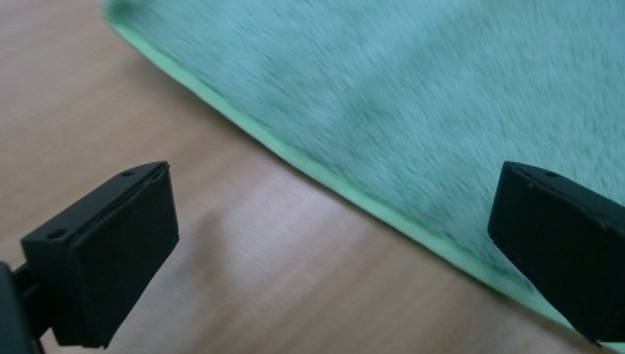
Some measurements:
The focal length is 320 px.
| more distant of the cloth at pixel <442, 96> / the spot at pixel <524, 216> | the cloth at pixel <442, 96> |
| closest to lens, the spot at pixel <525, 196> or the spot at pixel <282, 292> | the spot at pixel <525, 196> |
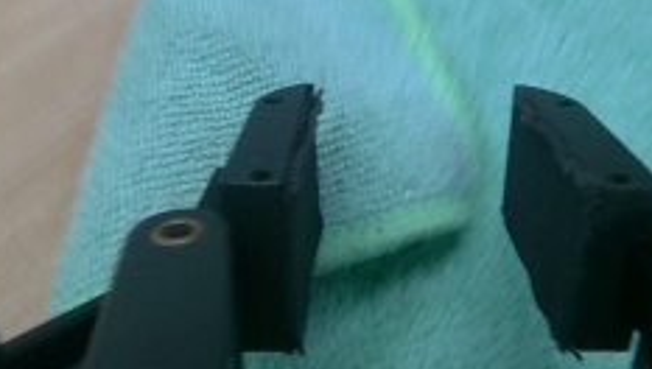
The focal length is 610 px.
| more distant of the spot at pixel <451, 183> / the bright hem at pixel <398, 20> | the bright hem at pixel <398, 20> |
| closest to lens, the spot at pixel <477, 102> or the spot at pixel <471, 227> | the spot at pixel <471, 227> |
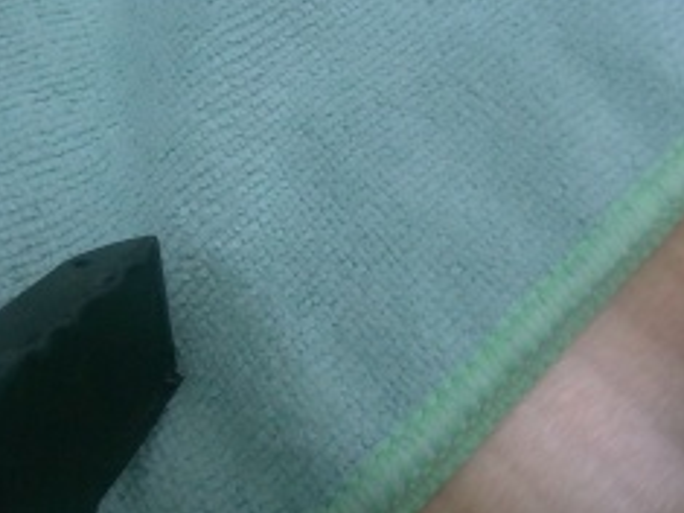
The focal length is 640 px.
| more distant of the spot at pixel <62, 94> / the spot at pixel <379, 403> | the spot at pixel <62, 94> |
